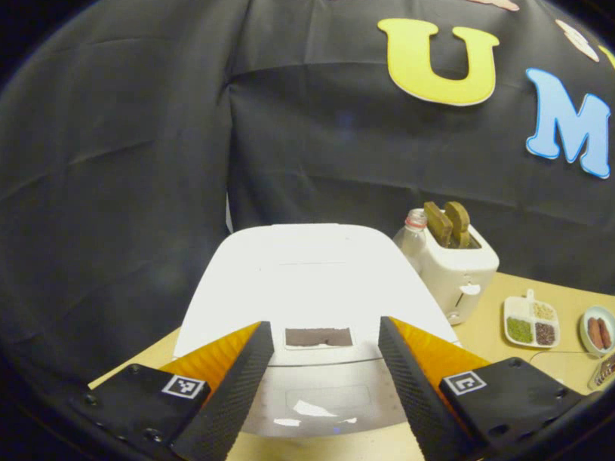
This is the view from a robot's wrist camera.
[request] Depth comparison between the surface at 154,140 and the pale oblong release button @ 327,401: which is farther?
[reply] Between the surface at 154,140 and the pale oblong release button @ 327,401, the one lying at greater depth is the surface at 154,140.
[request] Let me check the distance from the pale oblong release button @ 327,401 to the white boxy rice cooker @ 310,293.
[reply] Going straight from the pale oblong release button @ 327,401 to the white boxy rice cooker @ 310,293 covers 12.7 centimeters.
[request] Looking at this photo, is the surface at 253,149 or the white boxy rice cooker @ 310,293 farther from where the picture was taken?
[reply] Of the pair the surface at 253,149 and the white boxy rice cooker @ 310,293, the one farther out is the surface at 253,149.
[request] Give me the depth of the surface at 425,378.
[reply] The estimated depth of the surface at 425,378 from the camera is 7.9 centimeters.
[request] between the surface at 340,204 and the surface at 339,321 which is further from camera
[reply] Ranking the surface at 340,204 and the surface at 339,321 by depth, the farther comes out as the surface at 340,204.
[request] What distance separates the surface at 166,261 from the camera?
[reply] The surface at 166,261 sits 71.6 centimeters from the camera.
